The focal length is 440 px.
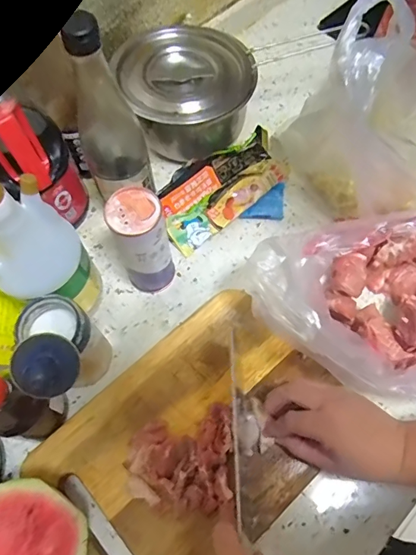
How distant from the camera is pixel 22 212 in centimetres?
36.5

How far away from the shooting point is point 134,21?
1.825ft

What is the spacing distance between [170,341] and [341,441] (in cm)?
19.5

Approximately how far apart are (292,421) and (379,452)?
2.93 inches

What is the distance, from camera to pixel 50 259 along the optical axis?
1.311 feet

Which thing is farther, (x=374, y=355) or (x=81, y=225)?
(x=81, y=225)

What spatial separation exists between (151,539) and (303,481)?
151mm

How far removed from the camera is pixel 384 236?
0.488m

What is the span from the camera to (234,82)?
533 mm

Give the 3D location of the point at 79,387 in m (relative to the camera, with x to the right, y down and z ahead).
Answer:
(-0.139, 0.119, 0.478)

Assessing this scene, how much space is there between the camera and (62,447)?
0.433 m

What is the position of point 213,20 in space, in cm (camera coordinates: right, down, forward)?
(0.9, -38.9, 66.5)

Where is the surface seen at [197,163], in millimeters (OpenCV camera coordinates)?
(-13, -144, 551)

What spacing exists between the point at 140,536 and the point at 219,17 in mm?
692

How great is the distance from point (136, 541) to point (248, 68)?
531 millimetres

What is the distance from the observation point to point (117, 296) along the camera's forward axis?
522mm

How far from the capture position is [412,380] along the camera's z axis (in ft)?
1.244

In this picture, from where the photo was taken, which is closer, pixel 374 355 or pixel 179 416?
pixel 374 355

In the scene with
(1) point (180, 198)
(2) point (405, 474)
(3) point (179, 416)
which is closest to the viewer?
(2) point (405, 474)

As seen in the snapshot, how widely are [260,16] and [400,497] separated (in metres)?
0.717

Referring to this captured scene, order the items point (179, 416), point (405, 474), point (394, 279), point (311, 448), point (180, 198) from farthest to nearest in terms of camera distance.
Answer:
point (180, 198)
point (394, 279)
point (179, 416)
point (311, 448)
point (405, 474)

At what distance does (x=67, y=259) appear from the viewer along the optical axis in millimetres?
409

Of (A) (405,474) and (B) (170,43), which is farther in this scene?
(B) (170,43)
